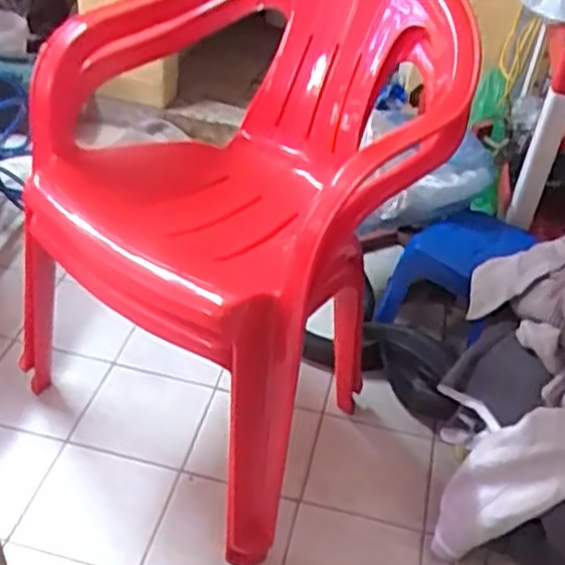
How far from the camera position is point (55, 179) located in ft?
3.357

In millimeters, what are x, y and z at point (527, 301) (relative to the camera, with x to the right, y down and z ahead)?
(355, 27, 1123)

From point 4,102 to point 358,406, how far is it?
92.3 cm

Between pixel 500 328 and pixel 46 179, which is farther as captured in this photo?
pixel 500 328

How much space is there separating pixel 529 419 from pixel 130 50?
717mm

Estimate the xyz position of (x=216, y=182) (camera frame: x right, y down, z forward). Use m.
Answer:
(-0.094, -0.142, 1.098)

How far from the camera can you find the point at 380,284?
166.1 centimetres

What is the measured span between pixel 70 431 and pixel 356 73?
710 millimetres

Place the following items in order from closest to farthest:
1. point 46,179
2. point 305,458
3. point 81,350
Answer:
point 46,179, point 305,458, point 81,350

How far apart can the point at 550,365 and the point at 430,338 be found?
292mm

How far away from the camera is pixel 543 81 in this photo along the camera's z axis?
1.400 m

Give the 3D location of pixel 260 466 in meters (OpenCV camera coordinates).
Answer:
(-0.028, 0.238, 0.986)

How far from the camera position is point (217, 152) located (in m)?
1.113

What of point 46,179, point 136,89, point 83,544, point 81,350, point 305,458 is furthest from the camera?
point 136,89

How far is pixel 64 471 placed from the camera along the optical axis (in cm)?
118.7

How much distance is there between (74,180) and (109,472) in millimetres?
461

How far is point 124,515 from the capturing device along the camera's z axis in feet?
3.760

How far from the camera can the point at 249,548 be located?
3.425 ft

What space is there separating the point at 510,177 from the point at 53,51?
84.8 centimetres

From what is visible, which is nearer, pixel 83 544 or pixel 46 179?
pixel 46 179

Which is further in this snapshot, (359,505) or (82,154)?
(359,505)

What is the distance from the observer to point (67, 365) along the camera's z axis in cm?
130.5

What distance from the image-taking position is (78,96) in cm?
102.4
